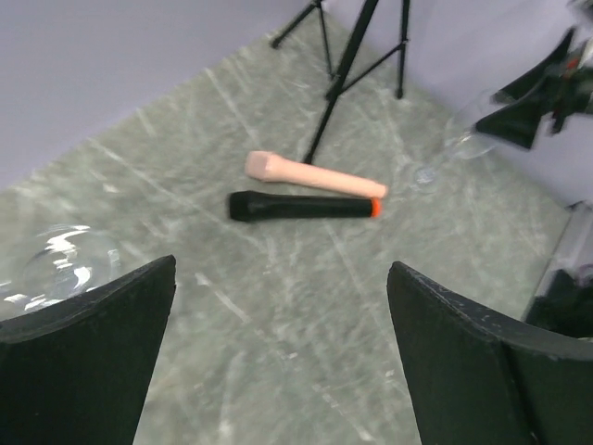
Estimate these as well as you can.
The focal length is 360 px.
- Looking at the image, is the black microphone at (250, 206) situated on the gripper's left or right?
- left
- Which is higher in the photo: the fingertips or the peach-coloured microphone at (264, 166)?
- The peach-coloured microphone at (264, 166) is higher in the photo.
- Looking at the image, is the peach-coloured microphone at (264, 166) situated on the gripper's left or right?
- left
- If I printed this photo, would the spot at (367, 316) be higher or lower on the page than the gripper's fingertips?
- The spot at (367, 316) is lower in the photo.
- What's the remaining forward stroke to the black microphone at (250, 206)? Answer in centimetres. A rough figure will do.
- 27 cm in the pointing direction.
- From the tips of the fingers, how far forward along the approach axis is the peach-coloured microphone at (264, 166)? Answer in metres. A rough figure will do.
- Approx. 0.34 m.
